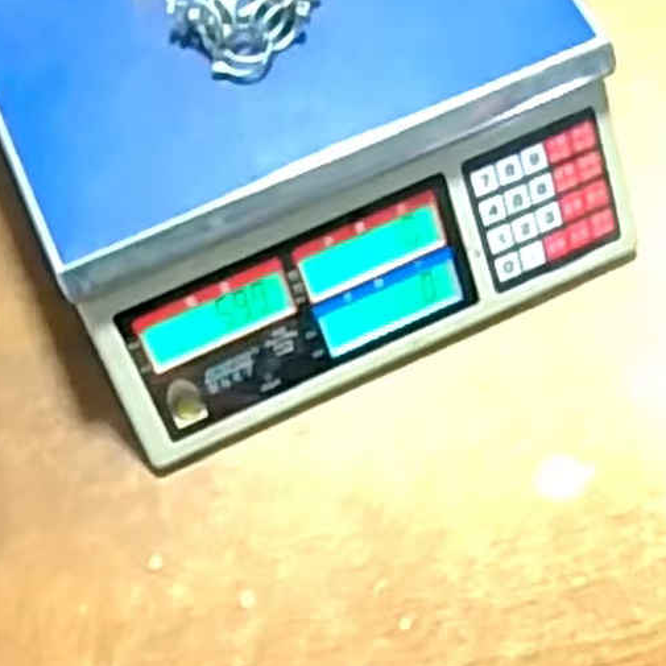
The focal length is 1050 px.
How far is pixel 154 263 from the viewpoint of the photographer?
47.3 cm

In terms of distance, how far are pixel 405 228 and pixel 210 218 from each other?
0.100 m

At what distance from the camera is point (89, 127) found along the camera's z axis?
1.567ft

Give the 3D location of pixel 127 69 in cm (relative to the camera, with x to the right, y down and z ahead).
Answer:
(-9.7, -12.4, 48.9)

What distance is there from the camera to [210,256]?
1.587ft

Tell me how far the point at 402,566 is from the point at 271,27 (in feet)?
0.869

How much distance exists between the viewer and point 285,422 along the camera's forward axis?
535 mm

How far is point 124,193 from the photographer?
46.8 centimetres

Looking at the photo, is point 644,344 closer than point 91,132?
No

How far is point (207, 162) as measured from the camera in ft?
1.569

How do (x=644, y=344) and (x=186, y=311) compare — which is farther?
(x=644, y=344)

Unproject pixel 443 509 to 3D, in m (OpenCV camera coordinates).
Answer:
(0.055, 0.087, 0.521)

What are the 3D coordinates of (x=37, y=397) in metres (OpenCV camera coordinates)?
(-0.153, 0.033, 0.542)

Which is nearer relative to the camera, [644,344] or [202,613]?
[202,613]

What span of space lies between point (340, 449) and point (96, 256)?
159 mm

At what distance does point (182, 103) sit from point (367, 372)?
0.538ft

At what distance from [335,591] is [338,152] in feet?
0.686

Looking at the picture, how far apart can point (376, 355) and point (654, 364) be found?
0.149 m

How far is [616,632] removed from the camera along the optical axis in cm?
50.0

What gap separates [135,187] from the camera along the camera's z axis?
0.470 meters

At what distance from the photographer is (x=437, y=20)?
0.508 m
